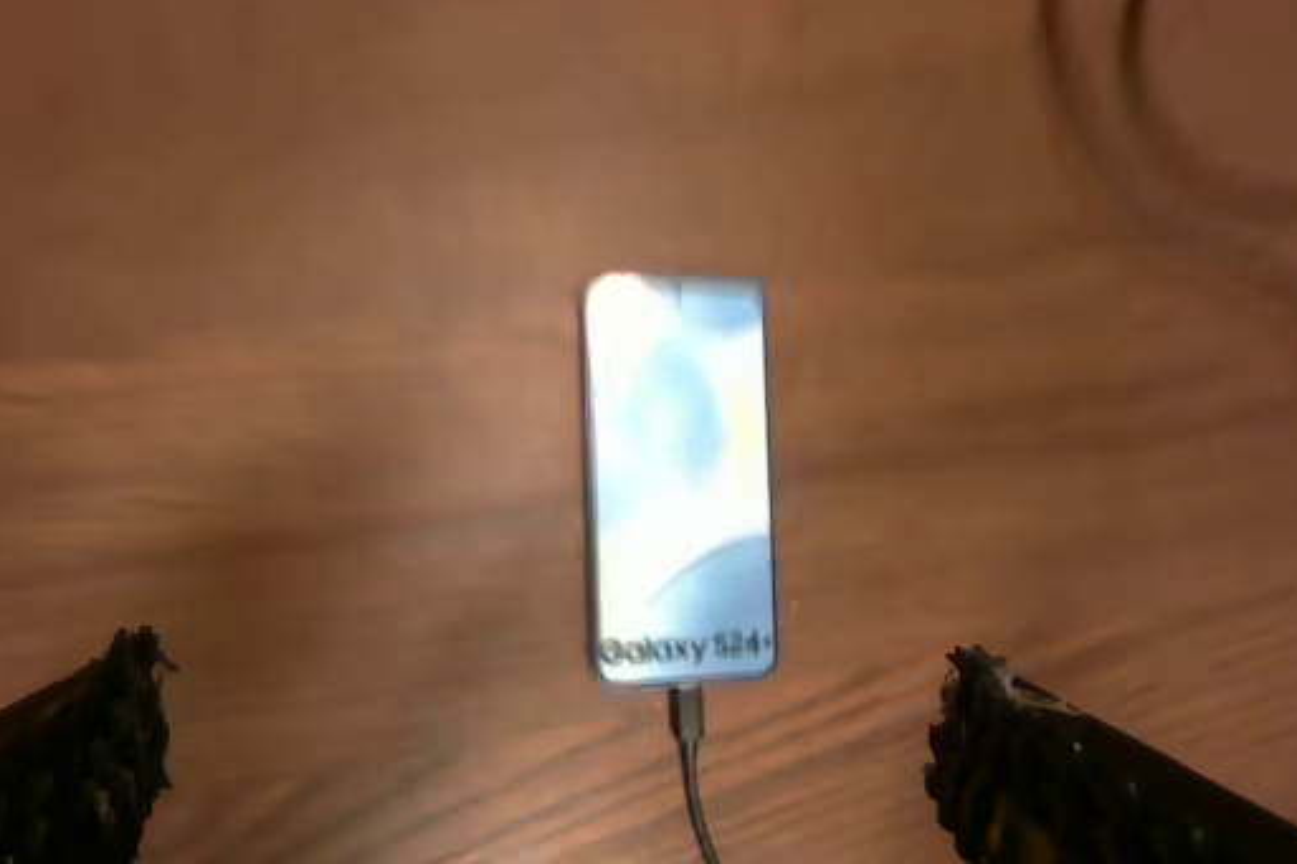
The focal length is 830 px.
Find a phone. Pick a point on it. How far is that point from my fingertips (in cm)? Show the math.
Where the fingertips would meet: pixel (553, 700), depth ≈ 9.5 cm
Phone: pixel (675, 343), depth ≈ 33.3 cm
Ahead = object depth - fingertip depth = 33.3 - 9.5 = 23.8 cm
Right of the fingertips ≈ 4.6 cm
Down from the fingertips ≈ -6.0 cm
Total distance = sqrt(ahead^2 + right^2 + down^2) = sqrt(23.8^2 + 4.6^2 + (-6.0)^2) = 25.0 cm
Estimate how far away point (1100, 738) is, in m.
0.072
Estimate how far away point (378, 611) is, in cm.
31.1
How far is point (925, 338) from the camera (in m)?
0.360
